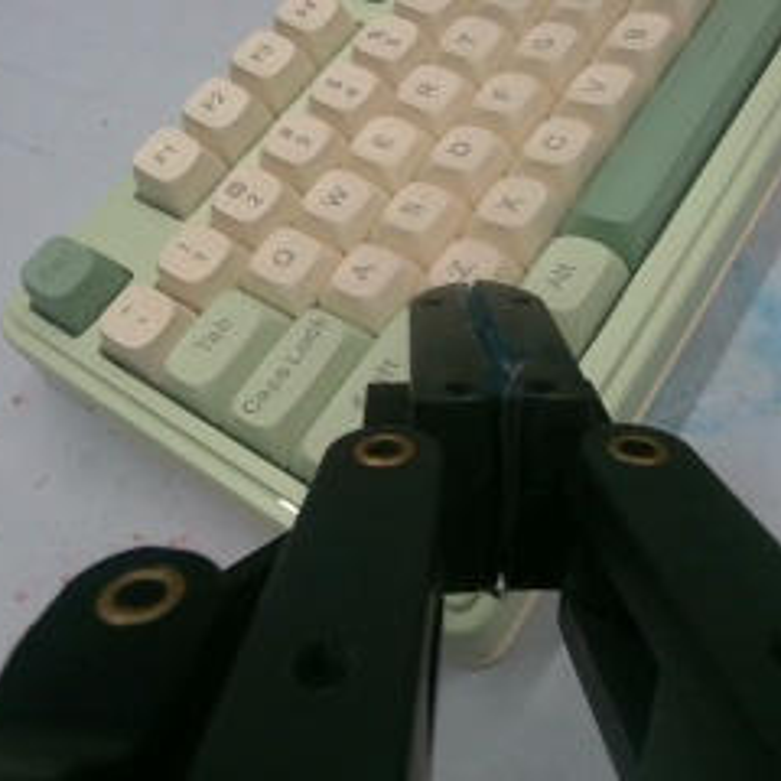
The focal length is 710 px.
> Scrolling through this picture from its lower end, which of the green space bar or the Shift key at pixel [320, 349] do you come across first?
the Shift key
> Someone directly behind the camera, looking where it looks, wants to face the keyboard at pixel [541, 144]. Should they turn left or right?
right
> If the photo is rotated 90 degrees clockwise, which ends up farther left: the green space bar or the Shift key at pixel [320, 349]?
the Shift key
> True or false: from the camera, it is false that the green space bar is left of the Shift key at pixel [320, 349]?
true
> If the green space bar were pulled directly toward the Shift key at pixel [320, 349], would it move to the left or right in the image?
left
